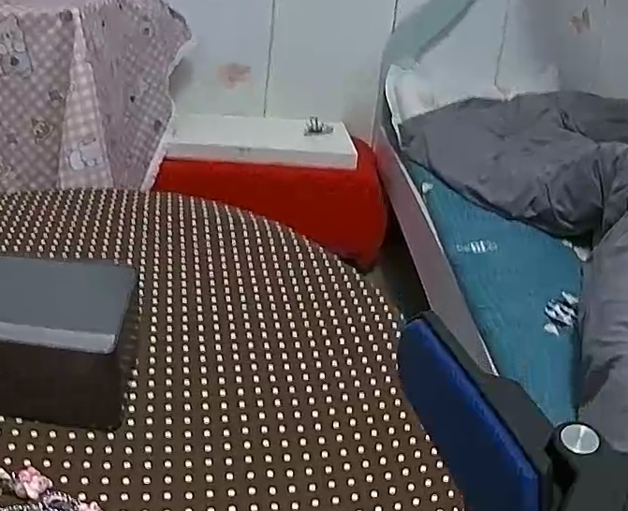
> how far behind the point at (226,505), depth-wise, is the point at (401,46)?
It's 144 cm farther away.
> Tell me the distance from the viewpoint to the point at (49,29).
97 cm, roughly.
> closer one? the point at (572,315) / the point at (254,375)
The point at (254,375) is closer.
